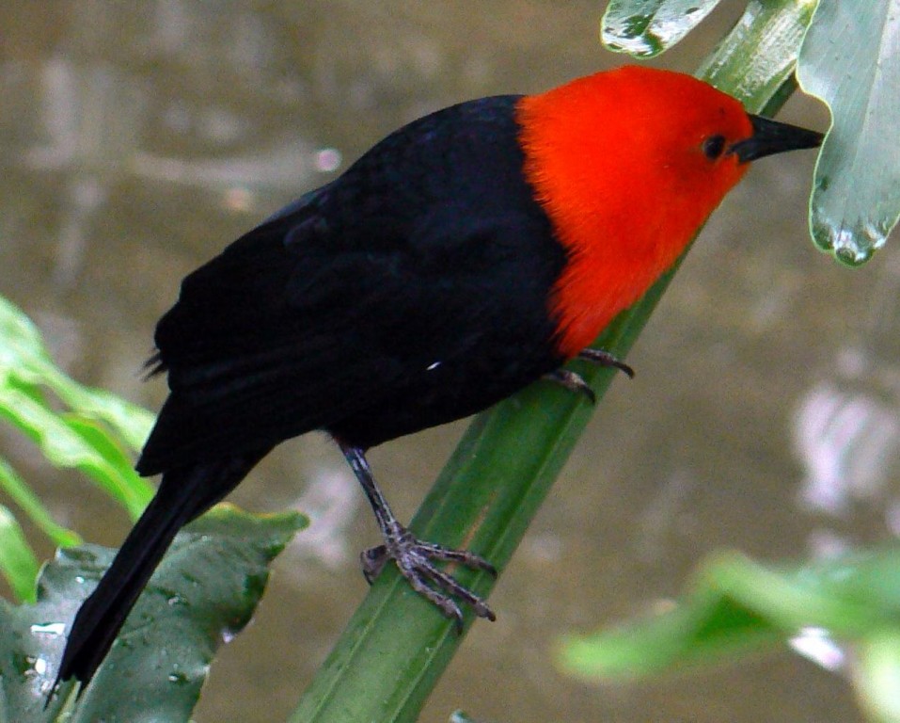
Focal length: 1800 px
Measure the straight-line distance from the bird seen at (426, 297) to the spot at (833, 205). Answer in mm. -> 130 millimetres
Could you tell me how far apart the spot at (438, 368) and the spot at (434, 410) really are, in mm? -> 14 millimetres
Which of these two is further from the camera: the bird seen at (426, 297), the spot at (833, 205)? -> the bird seen at (426, 297)
